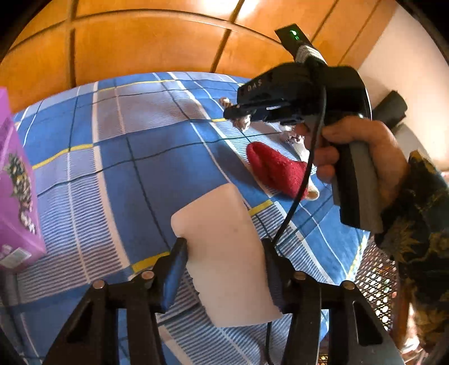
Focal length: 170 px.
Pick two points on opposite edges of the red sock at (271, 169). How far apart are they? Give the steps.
Real size ≈ 4.4 cm
Opposite edges: (265, 184), (279, 152)
Size in the image = √((279 - 265)² + (184 - 152)²) = 35 px
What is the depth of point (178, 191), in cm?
17.2
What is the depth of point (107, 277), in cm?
10.5
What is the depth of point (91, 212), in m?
0.127
